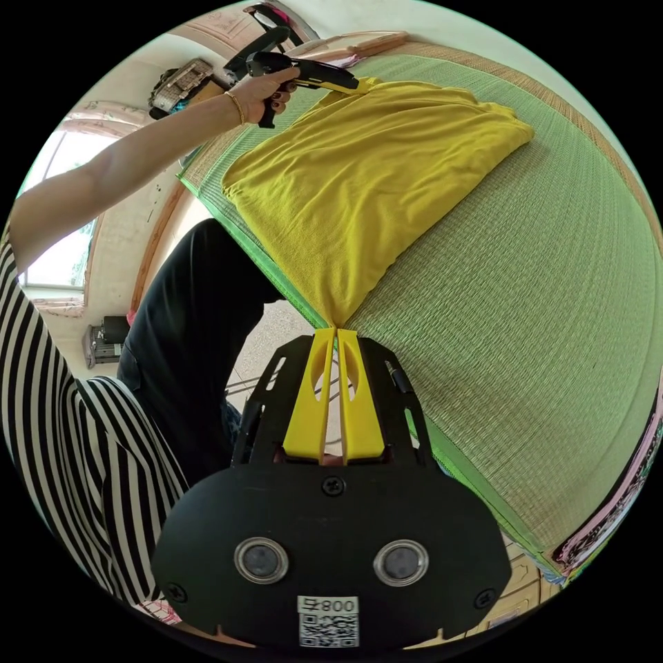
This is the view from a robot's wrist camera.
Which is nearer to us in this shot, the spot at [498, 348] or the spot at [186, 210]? spot at [498, 348]
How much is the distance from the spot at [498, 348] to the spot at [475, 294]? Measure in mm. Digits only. 54
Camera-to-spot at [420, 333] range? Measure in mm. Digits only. 167
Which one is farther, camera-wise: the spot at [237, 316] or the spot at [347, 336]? spot at [237, 316]
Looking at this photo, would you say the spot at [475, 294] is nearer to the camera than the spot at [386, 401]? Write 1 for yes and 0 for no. 0
